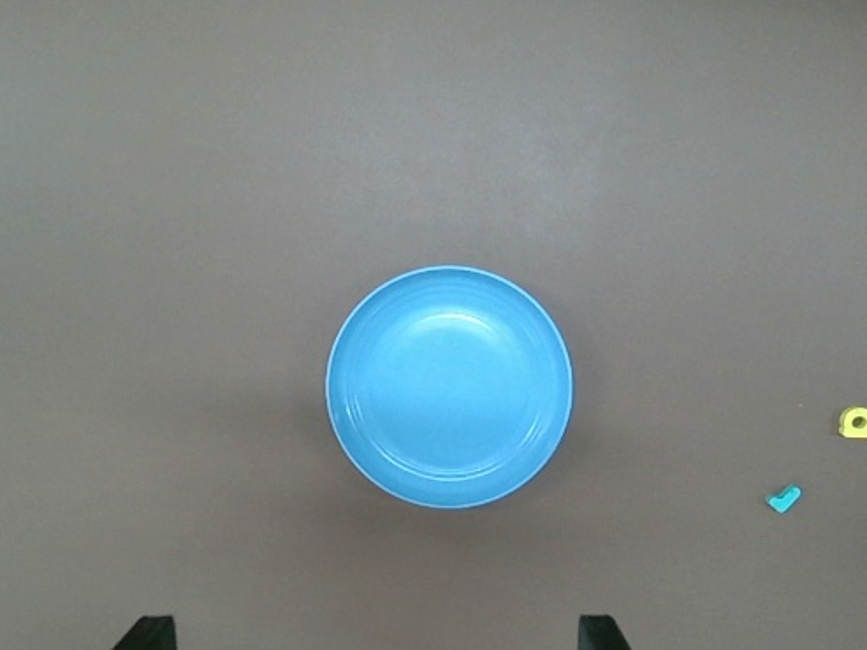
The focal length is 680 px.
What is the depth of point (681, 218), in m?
0.540
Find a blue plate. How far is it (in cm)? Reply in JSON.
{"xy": [449, 373], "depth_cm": 56.3}
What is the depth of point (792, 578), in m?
0.580
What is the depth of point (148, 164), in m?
0.555
